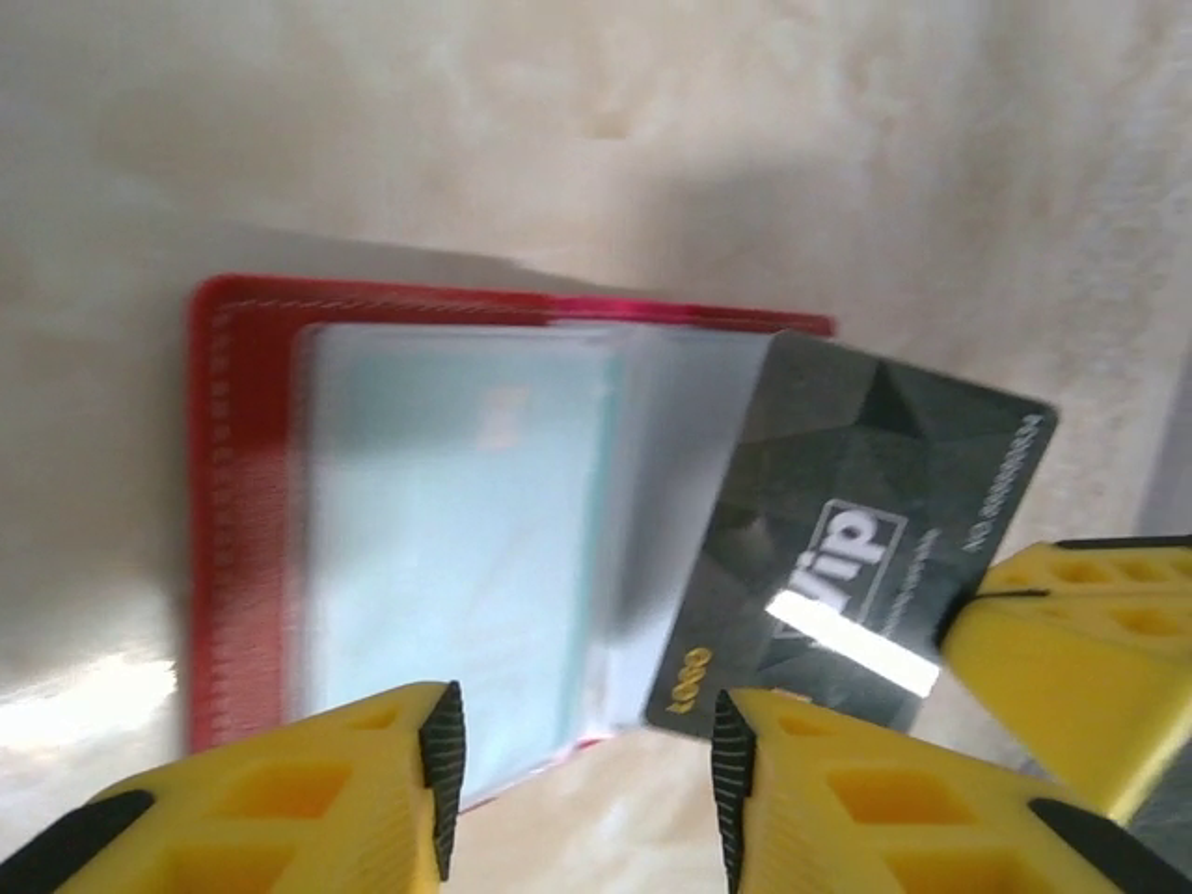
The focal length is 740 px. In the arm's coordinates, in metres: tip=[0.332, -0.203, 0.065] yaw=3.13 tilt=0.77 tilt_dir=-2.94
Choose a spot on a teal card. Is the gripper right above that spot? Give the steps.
Teal card: pixel (464, 541)
Spot straight below the gripper: (418, 602)
Offset right in the picture ≈ 0.010 m
Offset up in the picture ≈ 0.008 m
Picture right, in the arm's axes = (cos(yaw), sin(yaw)) = (cos(3.13), sin(3.13)) = (-1.000, 0.012)
Picture up, in the arm's axes = (-sin(yaw), cos(yaw)) = (-0.012, -1.000)
Move = offset right · picture right + offset up · picture up = 0.010 · (-1.000, 0.012) + 0.008 · (-0.012, -1.000) = (-0.010, -0.008) m
New position = tip + move = (0.332, -0.203) + (-0.010, -0.008) = (0.322, -0.211) m
Length of the move = √((-0.010)² + (-0.008)²) = 0.013 m
Lined up (within 0.02 m)? 0.013 < 0.02, so yes
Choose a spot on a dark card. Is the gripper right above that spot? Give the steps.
Dark card: pixel (850, 541)
Spot straight below the gripper: (418, 602)
Offset right in the picture ≈ 0.070 m
Offset up in the picture ≈ 0.003 m
Picture right, in the arm's axes = (cos(yaw), sin(yaw)) = (cos(3.13), sin(3.13)) = (-1.000, 0.012)
Picture up, in the arm's axes = (-sin(yaw), cos(yaw)) = (-0.012, -1.000)
Move = offset right · picture right + offset up · picture up = 0.070 · (-1.000, 0.012) + 0.003 · (-0.012, -1.000) = (-0.070, -0.002) m
New position = tip + move = (0.332, -0.203) + (-0.070, -0.002) = (0.262, -0.205) m
Length of the move = √((-0.070)² + (-0.002)²) = 0.070 m
Lined up (within 0.02 m)? 0.070 ≥ 0.02, so no
